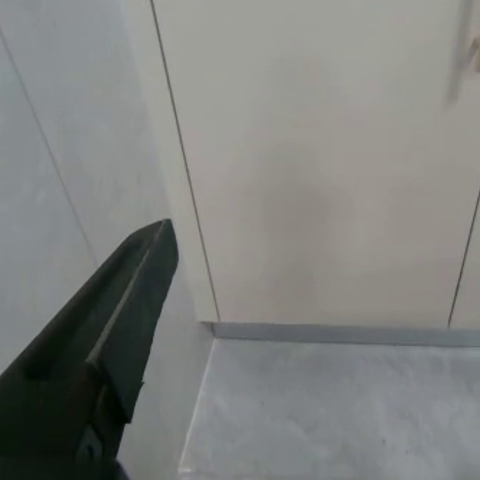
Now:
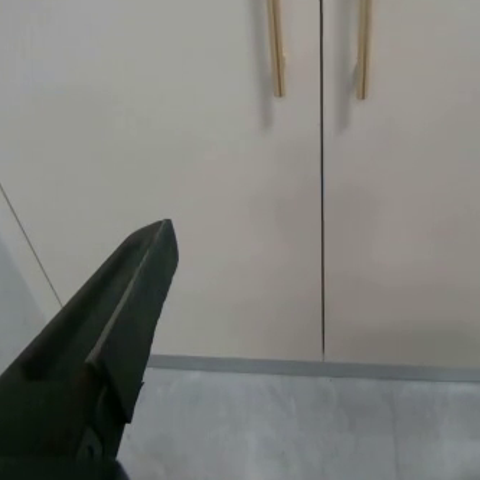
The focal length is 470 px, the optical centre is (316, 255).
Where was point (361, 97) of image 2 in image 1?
out of view
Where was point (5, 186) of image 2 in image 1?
[191, 158]
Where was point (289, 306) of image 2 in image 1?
[427, 271]
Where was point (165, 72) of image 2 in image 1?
[374, 50]
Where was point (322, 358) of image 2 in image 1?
[444, 322]
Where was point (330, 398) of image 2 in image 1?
[443, 362]
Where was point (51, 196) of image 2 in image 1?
[233, 167]
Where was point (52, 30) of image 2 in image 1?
[281, 11]
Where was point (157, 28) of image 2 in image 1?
[378, 9]
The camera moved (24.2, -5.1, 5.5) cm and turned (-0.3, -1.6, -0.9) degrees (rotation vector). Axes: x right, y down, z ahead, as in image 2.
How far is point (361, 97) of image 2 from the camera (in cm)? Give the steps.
In image 1: out of view, so can't triangulate
Depth ≈ 47.6 cm
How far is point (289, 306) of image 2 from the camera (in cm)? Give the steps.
In image 1: (427, 271)
Lens distortion: small
Without the rotation = (427, 271) rotated by (0.3, 1.6, 0.9) degrees = (441, 270)
Shift in x = 441 - 289 = 152 px
Pixels from centre = 441 - 316 = 125 px
Depth = (focal length × move right - pixels from centre × move ahead) / shift = (470 × 24.2 - 125 × 5.5) / 152 = (11374 - 687.5) / 152 = 10686.5 / 152 = 70.3 cm
